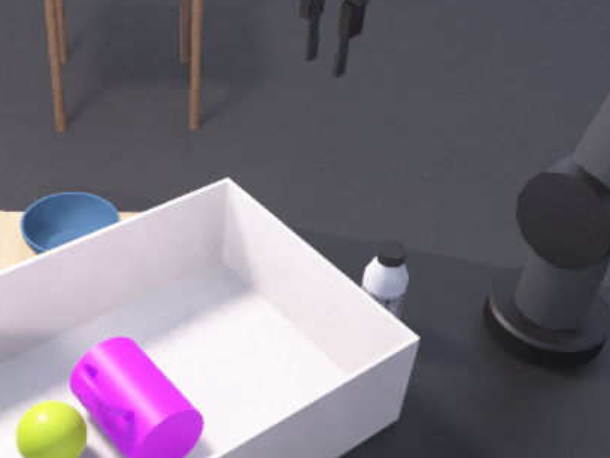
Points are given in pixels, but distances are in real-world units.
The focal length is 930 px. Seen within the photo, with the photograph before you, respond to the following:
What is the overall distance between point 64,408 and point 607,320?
60.3cm

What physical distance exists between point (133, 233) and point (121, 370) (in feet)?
0.579

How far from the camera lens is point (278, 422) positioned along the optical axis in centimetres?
78.1

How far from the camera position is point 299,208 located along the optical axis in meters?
2.489

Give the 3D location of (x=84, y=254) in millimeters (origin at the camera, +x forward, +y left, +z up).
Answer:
(945, 226, -26)

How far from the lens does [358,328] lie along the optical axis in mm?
940

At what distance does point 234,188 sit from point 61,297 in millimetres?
222

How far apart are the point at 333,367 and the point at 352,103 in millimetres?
2002

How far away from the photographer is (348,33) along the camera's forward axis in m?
1.098

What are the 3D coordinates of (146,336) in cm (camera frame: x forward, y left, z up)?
(100.0, 17.2, -11.6)

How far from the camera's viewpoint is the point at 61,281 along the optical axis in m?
0.945

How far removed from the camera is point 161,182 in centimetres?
251.3

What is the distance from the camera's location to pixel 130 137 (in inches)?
104.68

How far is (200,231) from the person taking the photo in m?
1.052

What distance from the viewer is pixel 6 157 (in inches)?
99.58

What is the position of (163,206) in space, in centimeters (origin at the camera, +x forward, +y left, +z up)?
(98.9, 15.1, 2.4)
